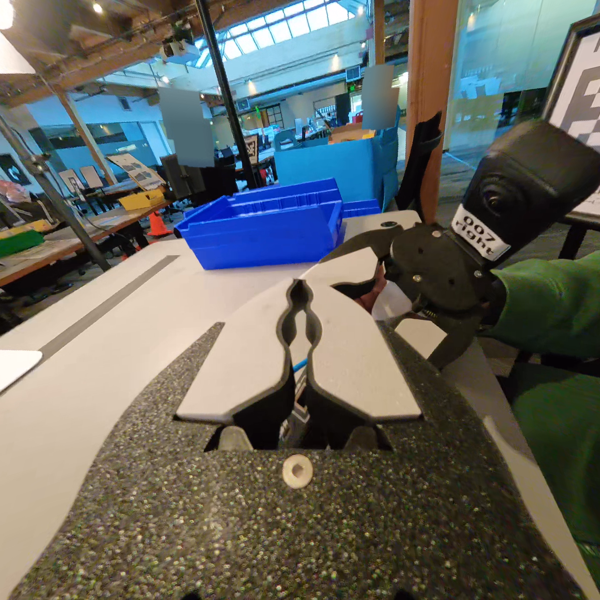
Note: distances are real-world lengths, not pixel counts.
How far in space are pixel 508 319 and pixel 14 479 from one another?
0.479m

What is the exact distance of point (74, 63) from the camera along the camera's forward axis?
4.962 meters

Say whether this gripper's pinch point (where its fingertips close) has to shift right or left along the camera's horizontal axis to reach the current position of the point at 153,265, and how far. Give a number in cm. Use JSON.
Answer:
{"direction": "left", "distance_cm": 36.2}

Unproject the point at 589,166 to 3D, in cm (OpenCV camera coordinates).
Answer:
(11.3, -5.2, 9.8)

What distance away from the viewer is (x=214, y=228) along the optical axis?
0.454 meters

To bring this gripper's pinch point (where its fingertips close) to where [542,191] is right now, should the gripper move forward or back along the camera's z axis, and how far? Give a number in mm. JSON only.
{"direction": "back", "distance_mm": 39}

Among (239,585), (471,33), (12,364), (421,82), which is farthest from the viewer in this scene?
(471,33)

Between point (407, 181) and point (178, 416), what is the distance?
1207mm

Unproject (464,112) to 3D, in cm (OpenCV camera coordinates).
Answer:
(265.9, -303.3, 407.5)

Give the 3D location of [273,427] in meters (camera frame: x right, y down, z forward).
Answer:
(-0.008, 0.039, 0.077)

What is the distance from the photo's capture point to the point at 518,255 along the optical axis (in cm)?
168.3

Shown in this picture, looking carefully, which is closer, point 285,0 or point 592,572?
point 592,572

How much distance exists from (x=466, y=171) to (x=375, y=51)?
8.761 feet

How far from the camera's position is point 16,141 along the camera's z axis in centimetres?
53.4

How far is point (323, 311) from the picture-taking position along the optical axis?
0.328 feet

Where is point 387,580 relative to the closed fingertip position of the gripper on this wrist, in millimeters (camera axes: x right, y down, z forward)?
(13, 52, -106)

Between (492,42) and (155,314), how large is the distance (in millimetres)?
4931

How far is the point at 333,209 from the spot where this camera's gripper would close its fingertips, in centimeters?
44.1

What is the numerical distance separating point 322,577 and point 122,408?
12.24 inches

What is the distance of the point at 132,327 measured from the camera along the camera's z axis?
0.398 meters

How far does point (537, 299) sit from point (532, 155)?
0.625 feet

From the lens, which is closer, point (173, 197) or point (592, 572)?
point (592, 572)

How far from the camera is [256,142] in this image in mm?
2615

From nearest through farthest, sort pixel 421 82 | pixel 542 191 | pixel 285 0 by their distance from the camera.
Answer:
pixel 542 191, pixel 421 82, pixel 285 0

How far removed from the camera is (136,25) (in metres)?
4.567

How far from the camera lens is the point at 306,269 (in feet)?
1.472

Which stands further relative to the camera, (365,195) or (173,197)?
(173,197)
